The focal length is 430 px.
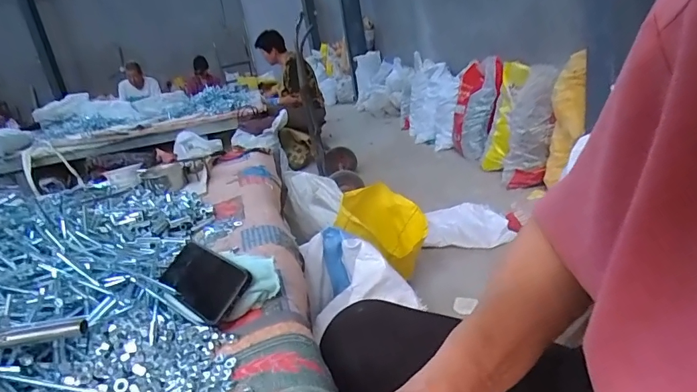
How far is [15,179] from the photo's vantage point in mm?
2124

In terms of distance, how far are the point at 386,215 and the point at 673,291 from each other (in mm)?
1114

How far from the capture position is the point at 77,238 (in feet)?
2.139

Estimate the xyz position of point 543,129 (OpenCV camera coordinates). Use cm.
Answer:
(83.7, -28.7, 185.0)

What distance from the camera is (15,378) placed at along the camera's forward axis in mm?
434

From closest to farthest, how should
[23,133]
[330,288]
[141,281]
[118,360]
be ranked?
1. [118,360]
2. [141,281]
3. [330,288]
4. [23,133]

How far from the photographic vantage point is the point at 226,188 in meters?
1.090

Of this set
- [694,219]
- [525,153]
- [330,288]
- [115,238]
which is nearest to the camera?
[694,219]

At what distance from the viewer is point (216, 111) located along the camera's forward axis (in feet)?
8.922

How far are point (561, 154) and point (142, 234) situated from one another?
5.052 ft

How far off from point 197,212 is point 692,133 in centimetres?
85.5

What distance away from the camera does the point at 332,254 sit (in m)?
0.966

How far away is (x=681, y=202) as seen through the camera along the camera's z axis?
0.643ft

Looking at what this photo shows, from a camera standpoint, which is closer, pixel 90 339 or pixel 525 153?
pixel 90 339

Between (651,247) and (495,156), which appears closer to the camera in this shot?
(651,247)

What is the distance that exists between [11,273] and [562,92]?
1.750 metres

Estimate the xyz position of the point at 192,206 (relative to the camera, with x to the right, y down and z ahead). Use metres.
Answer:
(-0.339, 0.023, 0.938)

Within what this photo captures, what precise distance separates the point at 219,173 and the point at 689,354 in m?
1.189

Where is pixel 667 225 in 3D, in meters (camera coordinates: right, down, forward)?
(0.150, 0.014, 0.203)

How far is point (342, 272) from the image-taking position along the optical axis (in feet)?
3.261

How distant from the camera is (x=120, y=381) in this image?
44.8 centimetres

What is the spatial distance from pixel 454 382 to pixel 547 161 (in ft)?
5.822

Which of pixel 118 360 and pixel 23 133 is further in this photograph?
pixel 23 133
